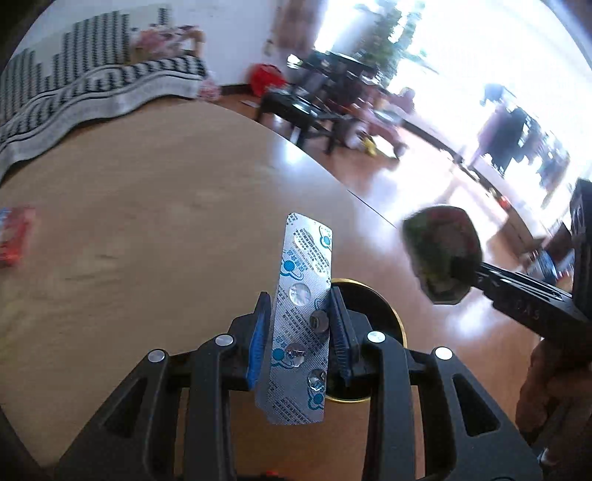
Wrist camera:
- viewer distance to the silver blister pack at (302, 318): 4.1 in
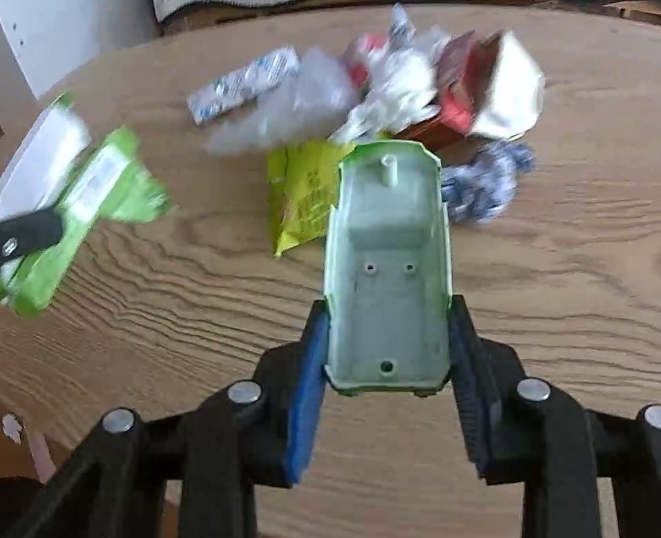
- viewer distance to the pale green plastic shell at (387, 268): 4.8 in
